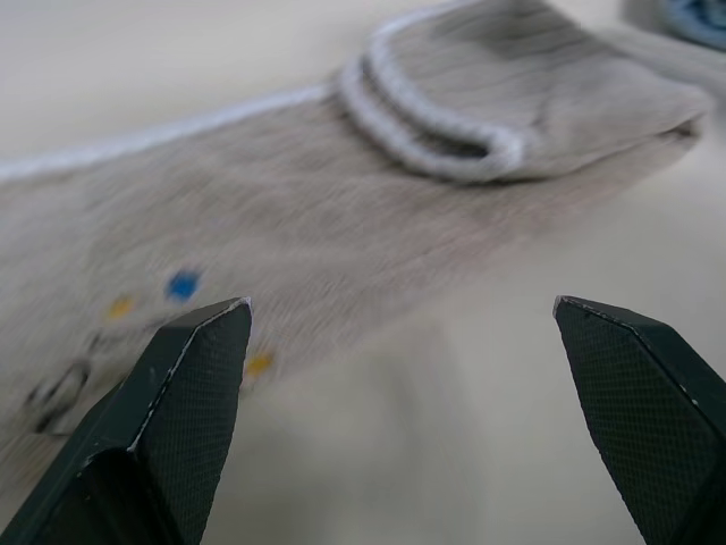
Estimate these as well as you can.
[request] I need to know: is the point at (430, 219) over 8.5 cm from the camera?
A: Yes
B: No
[reply] A: Yes
[request] distance from camera to the towel at (339, 216)?
A: 77.5 cm
B: 16.2 cm
C: 35.4 cm
[reply] B: 16.2 cm
[request] what's the real distance the towel at (339, 216) to the point at (138, 301)
A: 12.4 cm
B: 7.1 cm
[reply] B: 7.1 cm
[request] depth check: the point at (193, 164) beyond the point at (204, 505)?
A: Yes
B: No
[reply] A: Yes
[request] What distance separates the point at (41, 166) from the camera?
A: 9.3 cm
B: 5.3 cm
C: 16.4 cm
[reply] C: 16.4 cm
